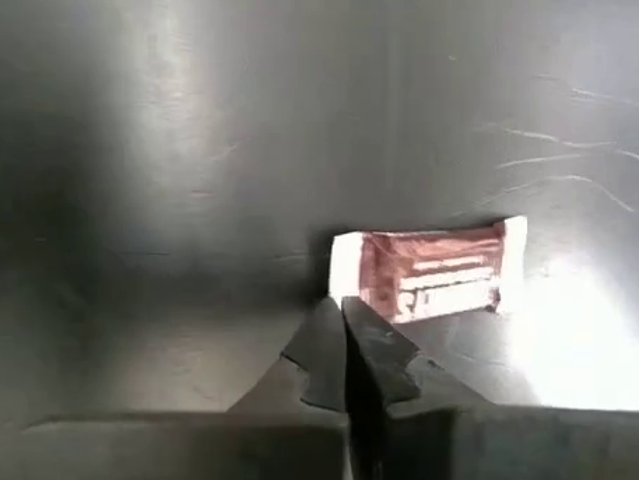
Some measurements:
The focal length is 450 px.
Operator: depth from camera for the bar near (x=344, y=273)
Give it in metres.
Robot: Roughly 0.113 m from the viewpoint.
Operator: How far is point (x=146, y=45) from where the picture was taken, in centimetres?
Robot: That's 8.7 cm.
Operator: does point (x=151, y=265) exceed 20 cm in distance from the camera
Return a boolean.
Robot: False
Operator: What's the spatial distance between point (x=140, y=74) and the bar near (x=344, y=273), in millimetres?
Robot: approx 63 mm
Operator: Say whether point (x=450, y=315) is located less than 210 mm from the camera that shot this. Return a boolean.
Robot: True
